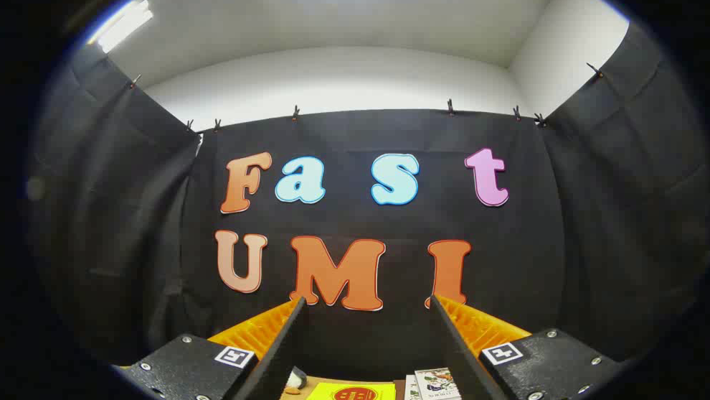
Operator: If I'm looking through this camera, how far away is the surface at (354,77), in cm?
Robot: 222.1cm
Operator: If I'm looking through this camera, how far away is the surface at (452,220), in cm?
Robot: 85.3cm
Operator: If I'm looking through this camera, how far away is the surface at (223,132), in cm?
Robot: 128.2cm
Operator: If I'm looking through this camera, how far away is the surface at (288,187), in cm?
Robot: 102.7cm
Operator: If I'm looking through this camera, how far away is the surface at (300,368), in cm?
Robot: 71.9cm
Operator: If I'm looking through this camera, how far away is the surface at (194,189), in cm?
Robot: 114.3cm
